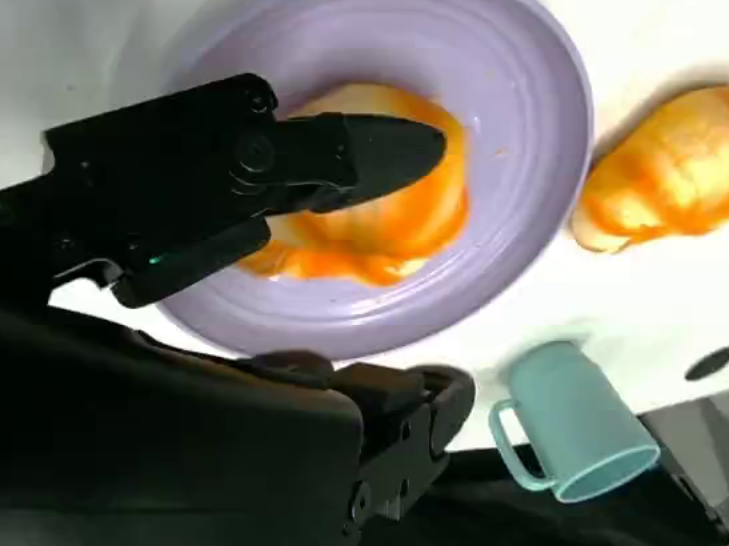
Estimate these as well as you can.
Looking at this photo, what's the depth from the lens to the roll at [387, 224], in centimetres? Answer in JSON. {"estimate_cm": 19.5}
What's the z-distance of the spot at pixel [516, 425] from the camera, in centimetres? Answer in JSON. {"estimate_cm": 48.6}
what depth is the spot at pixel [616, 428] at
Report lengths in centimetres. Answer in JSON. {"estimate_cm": 33.8}
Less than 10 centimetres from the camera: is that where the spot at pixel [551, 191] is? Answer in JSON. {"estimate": false}
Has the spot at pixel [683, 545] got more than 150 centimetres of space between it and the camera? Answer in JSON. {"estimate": false}
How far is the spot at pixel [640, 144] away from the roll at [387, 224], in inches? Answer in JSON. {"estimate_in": 5.5}
